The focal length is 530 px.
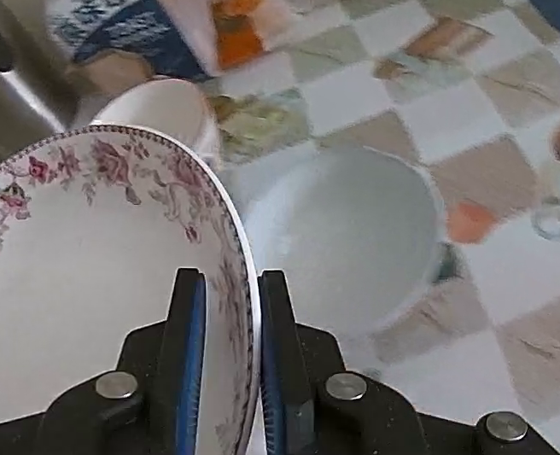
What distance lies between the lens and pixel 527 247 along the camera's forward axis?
0.29m

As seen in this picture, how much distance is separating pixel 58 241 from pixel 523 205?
0.871 ft

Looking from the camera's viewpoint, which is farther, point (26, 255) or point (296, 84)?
point (296, 84)

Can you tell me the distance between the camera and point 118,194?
176 mm

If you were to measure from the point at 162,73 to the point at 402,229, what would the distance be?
29.0 centimetres

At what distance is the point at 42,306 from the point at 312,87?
0.31 meters

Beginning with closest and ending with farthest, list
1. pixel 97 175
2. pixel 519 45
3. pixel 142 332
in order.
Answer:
1. pixel 142 332
2. pixel 97 175
3. pixel 519 45

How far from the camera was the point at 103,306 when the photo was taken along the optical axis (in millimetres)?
169

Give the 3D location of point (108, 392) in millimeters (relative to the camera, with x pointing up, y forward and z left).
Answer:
(-27, 78, 26)

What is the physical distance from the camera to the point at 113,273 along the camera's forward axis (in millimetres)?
172

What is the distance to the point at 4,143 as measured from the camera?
0.48 m

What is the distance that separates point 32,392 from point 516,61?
38.3cm

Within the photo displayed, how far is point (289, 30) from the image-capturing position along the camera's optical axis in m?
0.45

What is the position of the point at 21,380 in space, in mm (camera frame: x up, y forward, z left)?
(-59, 168, 91)

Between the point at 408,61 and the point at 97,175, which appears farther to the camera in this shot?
the point at 408,61

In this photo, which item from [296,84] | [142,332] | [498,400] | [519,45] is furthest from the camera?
[296,84]

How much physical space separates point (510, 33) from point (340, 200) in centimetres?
21.6

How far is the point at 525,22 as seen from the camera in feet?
1.25

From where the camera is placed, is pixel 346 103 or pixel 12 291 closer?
pixel 12 291

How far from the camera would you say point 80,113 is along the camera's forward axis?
528 millimetres

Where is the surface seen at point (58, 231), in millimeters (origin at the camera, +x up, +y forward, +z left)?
(-3, 190, 85)

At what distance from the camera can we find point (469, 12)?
408mm

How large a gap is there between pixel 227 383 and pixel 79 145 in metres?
0.11
